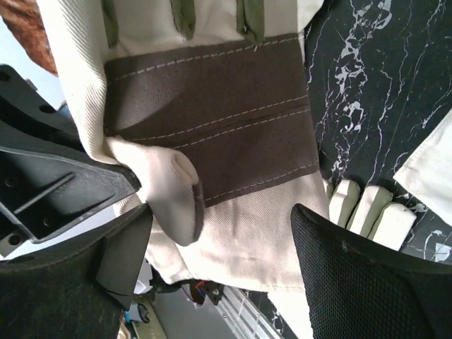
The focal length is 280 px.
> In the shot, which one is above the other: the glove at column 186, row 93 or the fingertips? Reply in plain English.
The glove at column 186, row 93 appears above the fingertips in the shot.
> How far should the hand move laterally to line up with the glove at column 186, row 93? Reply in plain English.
About 15 mm left, I think.
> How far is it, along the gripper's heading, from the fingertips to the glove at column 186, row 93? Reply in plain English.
Something like 23 mm.
